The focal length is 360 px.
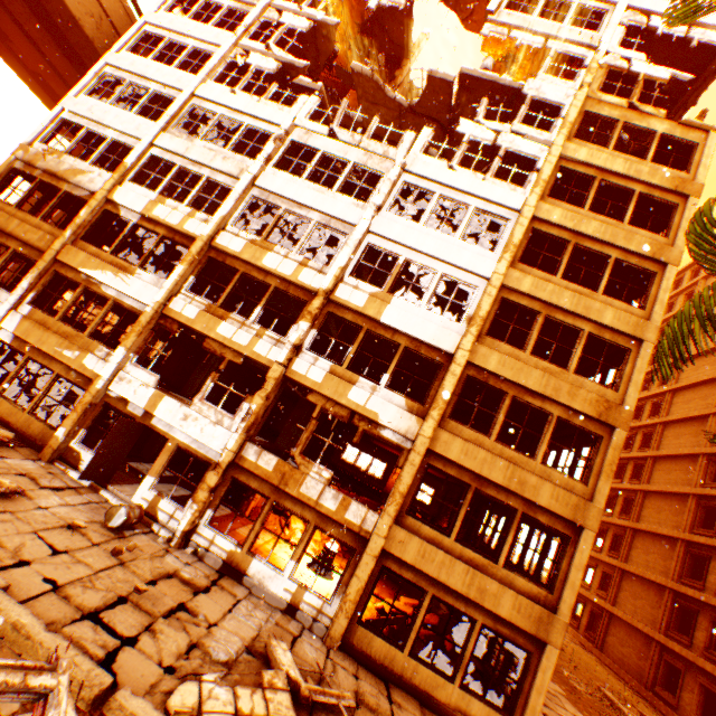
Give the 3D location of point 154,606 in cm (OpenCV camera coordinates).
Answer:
(-404, 495, 712)

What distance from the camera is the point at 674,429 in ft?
93.4

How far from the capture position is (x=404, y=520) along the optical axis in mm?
10117

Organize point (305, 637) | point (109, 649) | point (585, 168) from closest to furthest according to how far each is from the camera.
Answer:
1. point (109, 649)
2. point (305, 637)
3. point (585, 168)

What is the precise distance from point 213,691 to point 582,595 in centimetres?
3505

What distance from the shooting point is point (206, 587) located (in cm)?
872

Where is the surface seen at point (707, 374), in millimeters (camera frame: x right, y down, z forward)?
(27054, 1255, 27703)

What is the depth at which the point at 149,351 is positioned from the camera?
41.8 feet

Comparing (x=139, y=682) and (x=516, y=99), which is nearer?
(x=139, y=682)

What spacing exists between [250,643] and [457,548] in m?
5.55

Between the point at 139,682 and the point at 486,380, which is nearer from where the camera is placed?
the point at 139,682

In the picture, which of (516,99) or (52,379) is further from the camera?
(516,99)

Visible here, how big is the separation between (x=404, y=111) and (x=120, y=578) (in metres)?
21.4

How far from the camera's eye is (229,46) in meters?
16.1

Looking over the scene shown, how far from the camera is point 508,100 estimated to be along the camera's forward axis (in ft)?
50.4

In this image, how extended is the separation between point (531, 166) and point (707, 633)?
25805 mm

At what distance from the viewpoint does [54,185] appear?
14586mm

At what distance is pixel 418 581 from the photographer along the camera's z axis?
966 cm

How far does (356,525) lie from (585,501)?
637cm

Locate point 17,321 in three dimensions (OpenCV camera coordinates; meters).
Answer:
(-12.01, -1.28, 12.62)

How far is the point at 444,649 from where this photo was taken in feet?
35.5

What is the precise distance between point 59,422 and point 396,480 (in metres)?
13.4

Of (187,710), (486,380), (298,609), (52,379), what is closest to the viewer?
(187,710)
